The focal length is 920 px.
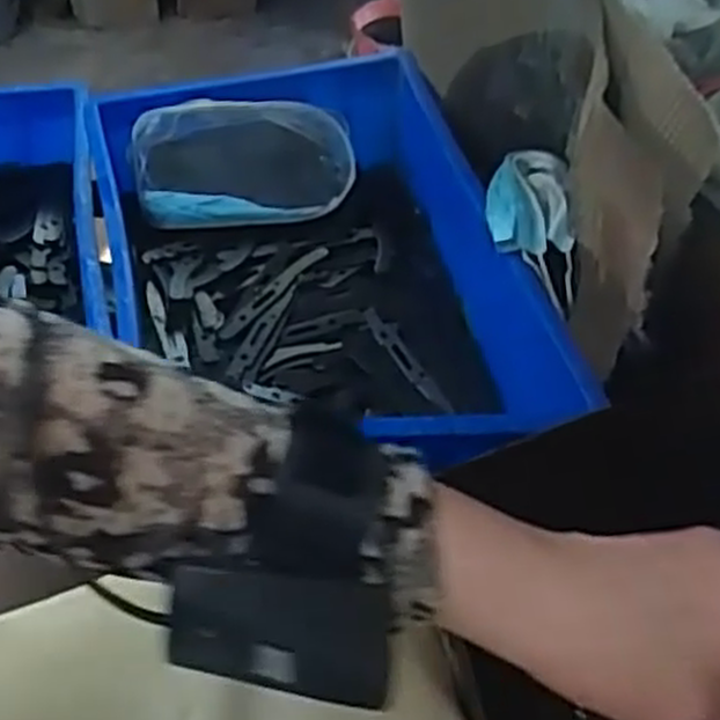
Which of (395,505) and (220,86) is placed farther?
(220,86)

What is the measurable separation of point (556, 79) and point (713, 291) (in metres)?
0.177

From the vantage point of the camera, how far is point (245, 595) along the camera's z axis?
0.288 meters

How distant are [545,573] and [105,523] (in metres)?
0.146

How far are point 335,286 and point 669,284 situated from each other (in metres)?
0.267

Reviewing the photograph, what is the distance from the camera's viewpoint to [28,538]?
308 mm

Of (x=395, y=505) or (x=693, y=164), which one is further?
(x=693, y=164)

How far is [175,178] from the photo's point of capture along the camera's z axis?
2.672ft

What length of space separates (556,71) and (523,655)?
45.2 cm

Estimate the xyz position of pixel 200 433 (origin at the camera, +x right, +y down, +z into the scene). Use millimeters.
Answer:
(-54, 24, 306)

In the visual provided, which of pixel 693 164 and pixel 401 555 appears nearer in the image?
pixel 401 555

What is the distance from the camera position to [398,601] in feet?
1.031

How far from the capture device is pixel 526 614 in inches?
12.52

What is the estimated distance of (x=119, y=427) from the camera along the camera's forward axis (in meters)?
0.293

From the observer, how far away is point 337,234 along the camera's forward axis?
0.814 m

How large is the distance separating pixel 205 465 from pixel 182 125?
557 millimetres

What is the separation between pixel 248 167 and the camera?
0.816 meters

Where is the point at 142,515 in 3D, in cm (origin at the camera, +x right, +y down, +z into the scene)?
(-7.3, 5.1, 30.4)

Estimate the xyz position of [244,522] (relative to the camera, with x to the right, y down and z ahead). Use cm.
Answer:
(-4.0, 5.3, 31.0)

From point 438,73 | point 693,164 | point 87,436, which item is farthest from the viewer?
point 438,73

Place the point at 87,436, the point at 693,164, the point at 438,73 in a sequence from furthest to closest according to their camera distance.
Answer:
the point at 438,73 > the point at 693,164 > the point at 87,436

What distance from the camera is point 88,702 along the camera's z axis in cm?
37.5

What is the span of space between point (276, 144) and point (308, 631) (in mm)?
596
